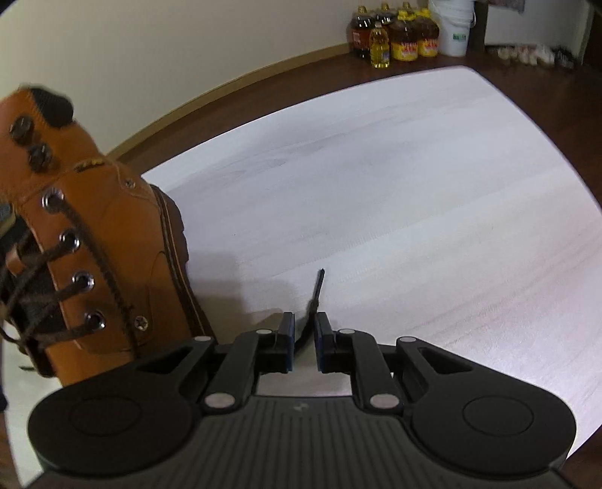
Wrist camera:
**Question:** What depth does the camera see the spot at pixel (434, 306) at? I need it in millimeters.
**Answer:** 146 mm

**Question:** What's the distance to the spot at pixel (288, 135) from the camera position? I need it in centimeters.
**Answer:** 23.6 cm

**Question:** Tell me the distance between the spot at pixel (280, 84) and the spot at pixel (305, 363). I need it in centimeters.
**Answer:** 158.7 cm

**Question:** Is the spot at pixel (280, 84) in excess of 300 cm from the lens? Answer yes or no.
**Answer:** No

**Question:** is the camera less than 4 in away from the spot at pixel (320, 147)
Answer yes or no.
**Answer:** No

